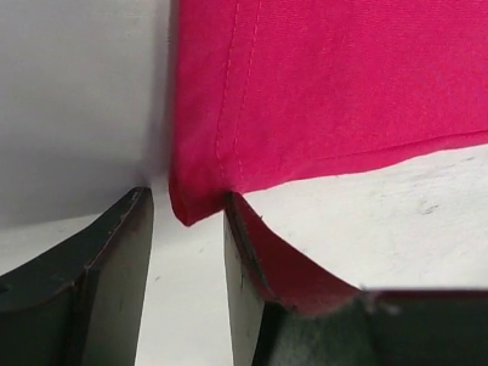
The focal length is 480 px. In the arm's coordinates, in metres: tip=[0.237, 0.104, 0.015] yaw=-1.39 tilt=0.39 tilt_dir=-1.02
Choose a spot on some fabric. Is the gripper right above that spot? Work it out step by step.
Fabric: at (386, 6)
Where the gripper would land: (183, 197)
Gap right in the picture ≈ 0.062 m
Gap up in the picture ≈ 0.053 m
Picture right, in the arm's axes = (cos(yaw), sin(yaw)) = (cos(-1.39), sin(-1.39)) = (0.180, -0.984)
Picture up, in the arm's axes = (-sin(yaw), cos(yaw)) = (0.984, 0.180)
Move = gap right * picture right + gap up * picture up = 0.062 * (0.180, -0.984) + 0.053 * (0.984, 0.180) = (0.063, -0.051) m
Target = tip + move = (0.237, 0.104) + (0.063, -0.051) = (0.300, 0.053) m
Length of the move = sqrt(0.063^2 + (-0.051)^2) = 0.081 m
Lined up (within 0.02 m)? 0.081 >= 0.02, so no
